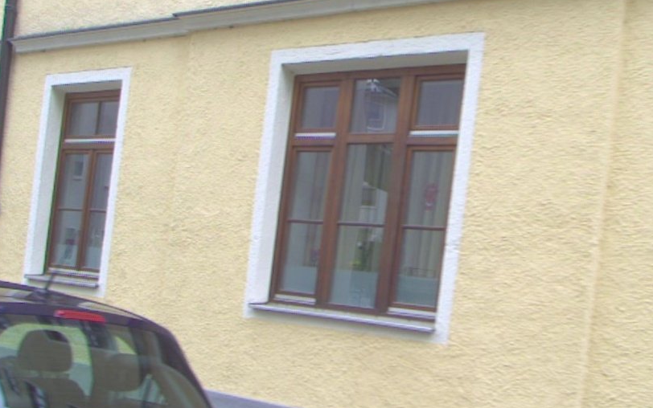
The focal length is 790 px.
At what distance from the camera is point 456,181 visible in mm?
5992

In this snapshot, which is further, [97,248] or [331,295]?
[97,248]

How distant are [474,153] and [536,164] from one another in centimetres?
51

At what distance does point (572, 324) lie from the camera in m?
5.14

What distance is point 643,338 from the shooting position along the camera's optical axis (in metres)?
4.90

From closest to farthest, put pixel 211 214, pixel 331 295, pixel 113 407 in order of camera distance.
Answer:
pixel 113 407 < pixel 331 295 < pixel 211 214

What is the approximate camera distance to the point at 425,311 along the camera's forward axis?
19.6ft

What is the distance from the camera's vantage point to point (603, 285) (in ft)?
16.8

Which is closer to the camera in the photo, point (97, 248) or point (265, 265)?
point (265, 265)

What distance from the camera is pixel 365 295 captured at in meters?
6.43

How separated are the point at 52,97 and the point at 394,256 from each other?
469cm

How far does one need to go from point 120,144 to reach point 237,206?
177 centimetres

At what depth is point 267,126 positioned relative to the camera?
7041 mm

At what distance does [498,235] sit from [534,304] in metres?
0.55

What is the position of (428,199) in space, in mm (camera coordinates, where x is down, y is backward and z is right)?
(-34, -6753, 868)

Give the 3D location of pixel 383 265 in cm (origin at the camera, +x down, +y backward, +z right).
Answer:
(47, -627, 45)

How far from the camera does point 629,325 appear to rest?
4983 millimetres

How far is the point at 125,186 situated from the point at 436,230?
348cm

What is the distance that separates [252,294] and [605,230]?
10.0 ft

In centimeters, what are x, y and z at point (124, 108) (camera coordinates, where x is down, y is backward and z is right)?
(-88, -830, -196)

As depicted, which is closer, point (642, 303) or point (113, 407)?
point (113, 407)

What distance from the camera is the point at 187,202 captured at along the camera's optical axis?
24.7ft

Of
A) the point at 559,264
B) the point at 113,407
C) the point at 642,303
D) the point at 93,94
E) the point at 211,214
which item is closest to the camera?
the point at 113,407
